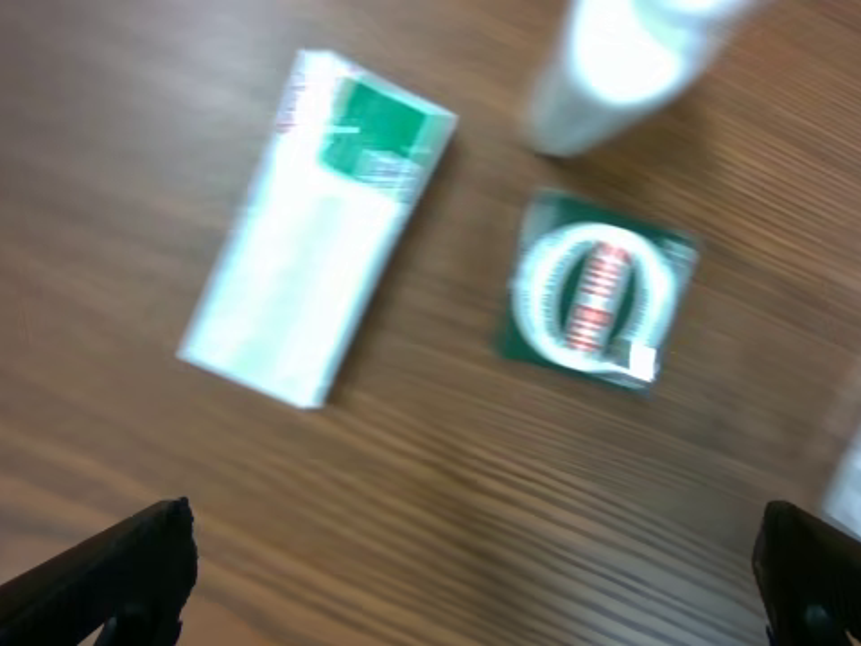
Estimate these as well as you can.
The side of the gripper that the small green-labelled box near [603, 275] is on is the right.
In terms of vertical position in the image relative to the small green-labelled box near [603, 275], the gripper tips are further down.
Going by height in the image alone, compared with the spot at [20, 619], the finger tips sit higher.
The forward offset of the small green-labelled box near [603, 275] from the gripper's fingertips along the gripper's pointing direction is 132 mm.
